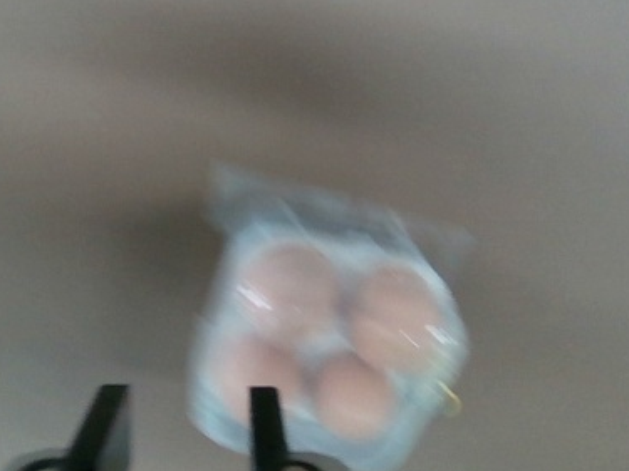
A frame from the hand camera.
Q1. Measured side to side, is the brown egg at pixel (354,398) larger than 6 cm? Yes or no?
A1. no

